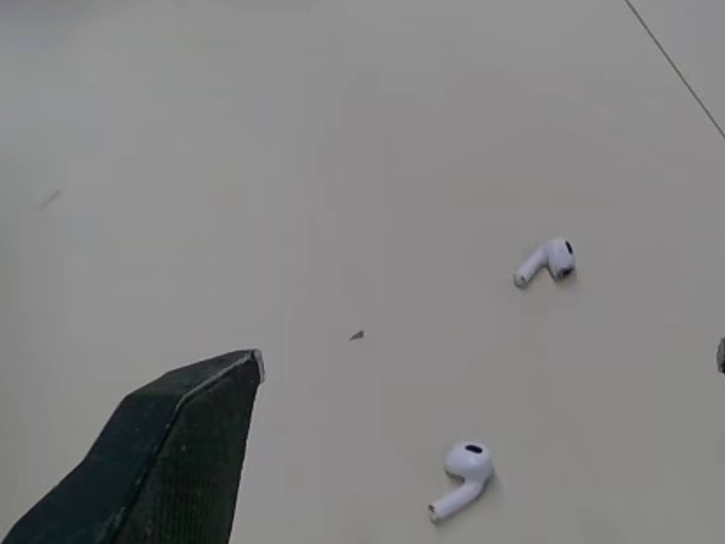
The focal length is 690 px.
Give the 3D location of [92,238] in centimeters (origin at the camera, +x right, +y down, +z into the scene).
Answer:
(-11.6, -1.4, 31.4)

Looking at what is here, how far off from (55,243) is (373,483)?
0.574 ft

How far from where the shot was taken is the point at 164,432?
73 mm

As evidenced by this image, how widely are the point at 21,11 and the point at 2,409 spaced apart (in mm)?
260

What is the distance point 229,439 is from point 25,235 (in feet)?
0.855

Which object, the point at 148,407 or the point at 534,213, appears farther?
the point at 534,213

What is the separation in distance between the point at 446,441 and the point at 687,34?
322 mm

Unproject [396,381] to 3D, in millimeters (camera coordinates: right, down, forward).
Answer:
(14, 43, 268)

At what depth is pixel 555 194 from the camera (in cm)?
33.2

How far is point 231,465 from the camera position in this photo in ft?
0.302

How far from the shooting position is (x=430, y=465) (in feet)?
0.809

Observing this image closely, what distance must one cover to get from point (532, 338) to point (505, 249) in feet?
0.160

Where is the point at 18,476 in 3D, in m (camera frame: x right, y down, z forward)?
(-0.118, 0.071, 0.248)

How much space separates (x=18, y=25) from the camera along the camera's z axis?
412 mm

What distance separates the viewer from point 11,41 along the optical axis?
0.403m

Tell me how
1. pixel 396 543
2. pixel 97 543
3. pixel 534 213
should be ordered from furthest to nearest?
pixel 534 213 > pixel 396 543 > pixel 97 543

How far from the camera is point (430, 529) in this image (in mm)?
233

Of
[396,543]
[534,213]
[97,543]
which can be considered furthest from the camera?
[534,213]

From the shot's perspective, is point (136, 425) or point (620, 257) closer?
point (136, 425)

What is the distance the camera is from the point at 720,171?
1.133ft

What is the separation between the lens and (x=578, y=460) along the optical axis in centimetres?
24.7

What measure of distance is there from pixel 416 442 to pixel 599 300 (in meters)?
0.106
